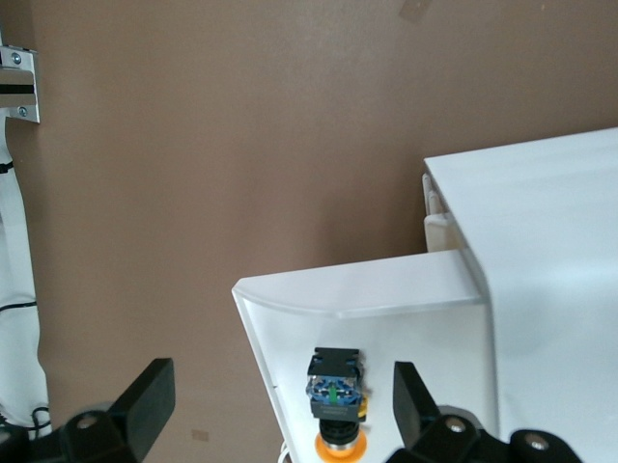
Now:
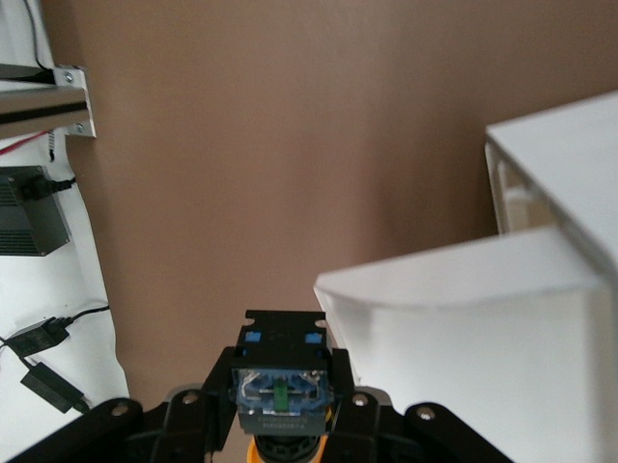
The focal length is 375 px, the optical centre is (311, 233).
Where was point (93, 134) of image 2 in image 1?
[36, 119]
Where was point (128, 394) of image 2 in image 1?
[47, 400]
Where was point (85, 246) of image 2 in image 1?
[16, 235]
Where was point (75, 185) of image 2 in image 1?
[12, 170]
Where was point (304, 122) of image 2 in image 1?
[255, 133]
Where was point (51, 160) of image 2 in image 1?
out of view
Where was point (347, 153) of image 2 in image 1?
[294, 168]
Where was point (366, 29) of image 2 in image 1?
[320, 52]
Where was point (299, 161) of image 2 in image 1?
[247, 171]
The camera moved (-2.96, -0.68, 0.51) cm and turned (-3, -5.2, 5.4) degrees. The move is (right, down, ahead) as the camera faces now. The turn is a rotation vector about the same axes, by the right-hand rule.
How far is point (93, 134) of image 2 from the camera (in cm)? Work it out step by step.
In image 1: (36, 119)
Lens distortion: small
With the camera's turn undone = (36, 119) rotated by (3, 5.2, -5.4) degrees = (72, 129)
Disparity in x = 72 - 93 = -21 px
Pixels from centre = 72 - 311 = -239 px
Depth = (focal length * move right - pixels from centre * move ahead) / disparity = (375 * (-2.96) - (-239) * 0.51) / (-21) = (-1110 - (-121.89)) / (-21) = -988.11 / (-21) = 47.1 cm
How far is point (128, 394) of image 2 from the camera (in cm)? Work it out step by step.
In image 1: (47, 400)
Lens distortion: small
With the camera's turn undone = (47, 400) rotated by (3, 5.2, -5.4) degrees = (114, 389)
Disparity in x = 114 - 128 = -14 px
Pixels from centre = 114 - 311 = -197 px
Depth = (focal length * move right - pixels from centre * move ahead) / disparity = (375 * (-2.96) - (-197) * 0.51) / (-14) = (-1110 - (-100.47)) / (-14) = -1009.53 / (-14) = 72.1 cm
